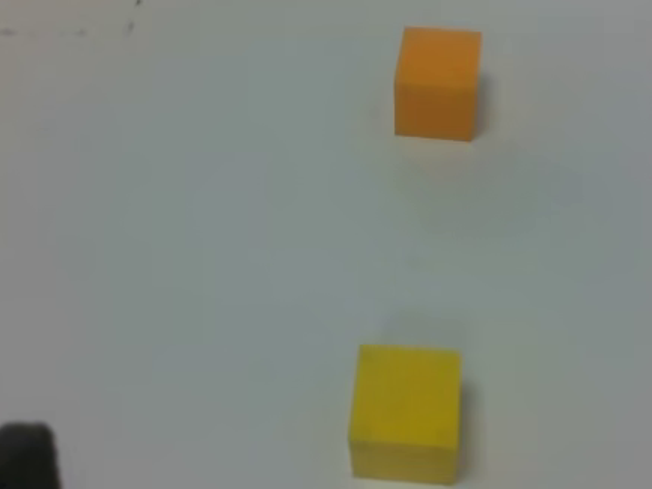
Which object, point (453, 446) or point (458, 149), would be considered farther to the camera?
point (458, 149)

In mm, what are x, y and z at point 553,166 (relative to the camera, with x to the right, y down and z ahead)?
(96, -33, 383)

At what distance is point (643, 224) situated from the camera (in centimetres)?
36.4

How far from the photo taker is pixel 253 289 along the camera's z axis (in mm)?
353

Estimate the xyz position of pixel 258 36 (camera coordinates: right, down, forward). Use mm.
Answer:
(-32, -99, 437)

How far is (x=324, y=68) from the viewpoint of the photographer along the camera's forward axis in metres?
0.422

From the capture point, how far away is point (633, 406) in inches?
12.52

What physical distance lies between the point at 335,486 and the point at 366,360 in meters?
0.044

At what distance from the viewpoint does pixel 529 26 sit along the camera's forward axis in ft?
1.429

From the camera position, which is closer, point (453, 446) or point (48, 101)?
point (453, 446)

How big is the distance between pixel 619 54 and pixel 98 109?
23.9 cm

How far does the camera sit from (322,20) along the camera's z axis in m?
0.442

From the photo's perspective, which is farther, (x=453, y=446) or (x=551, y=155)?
(x=551, y=155)

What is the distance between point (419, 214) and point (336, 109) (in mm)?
69

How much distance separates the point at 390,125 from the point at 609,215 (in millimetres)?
100

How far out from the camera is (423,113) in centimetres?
38.1

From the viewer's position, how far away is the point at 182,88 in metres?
0.418

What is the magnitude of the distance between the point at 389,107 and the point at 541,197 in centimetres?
8.0

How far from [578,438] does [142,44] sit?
0.874 feet

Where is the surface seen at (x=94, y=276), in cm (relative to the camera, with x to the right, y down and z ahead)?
(-9.0, 1.2, 36.0)

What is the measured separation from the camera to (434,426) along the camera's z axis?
0.285 metres
